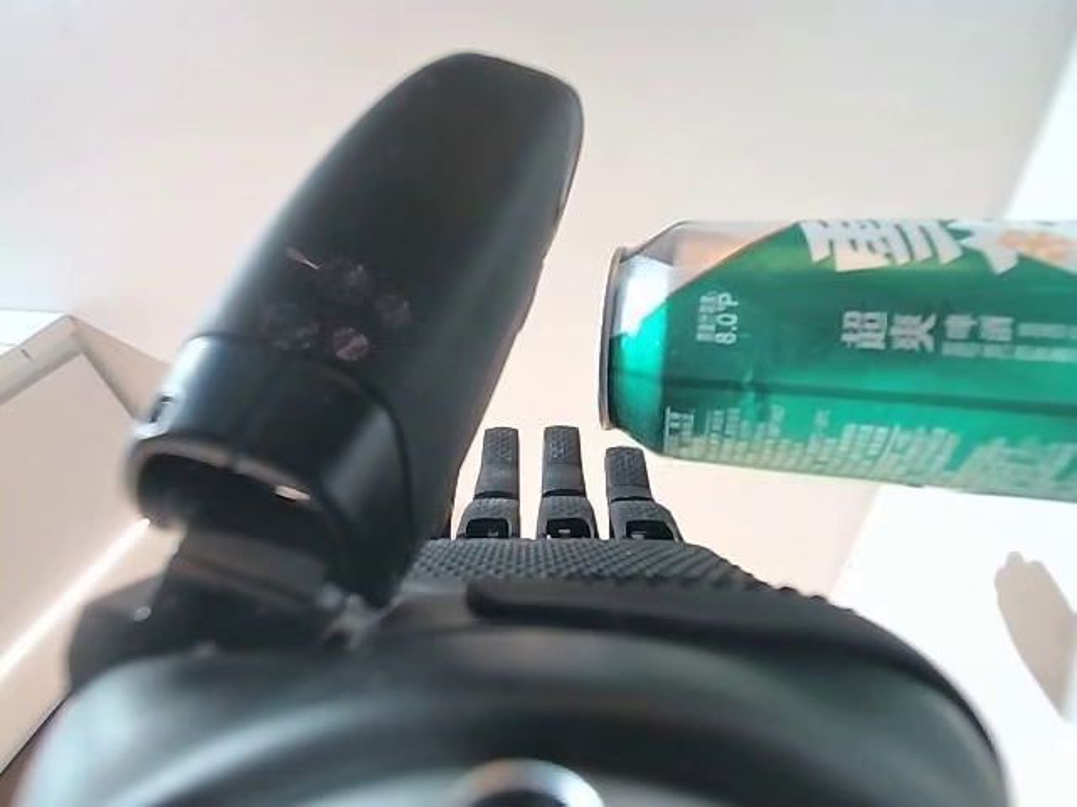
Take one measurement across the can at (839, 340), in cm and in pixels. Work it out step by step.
True span ~ 5.7 cm
Edge pixels: (836, 475), (842, 220)
Span in the image = sqrt((842 - 836)**2 + (475 - 220)**2) = 255 px
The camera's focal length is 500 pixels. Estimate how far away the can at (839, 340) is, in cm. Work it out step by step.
Distance from the camera = focal length * true span / span in the image = 500 * 5.7 / 255 = 11.2 cm
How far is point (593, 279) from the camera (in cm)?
32.7
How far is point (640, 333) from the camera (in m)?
0.115
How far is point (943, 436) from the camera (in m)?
0.103
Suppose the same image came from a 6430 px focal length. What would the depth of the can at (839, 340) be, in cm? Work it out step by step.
Distance from the camera = focal length * true span / span in the image = 6430 * 5.7 / 255 = 143.7 cm
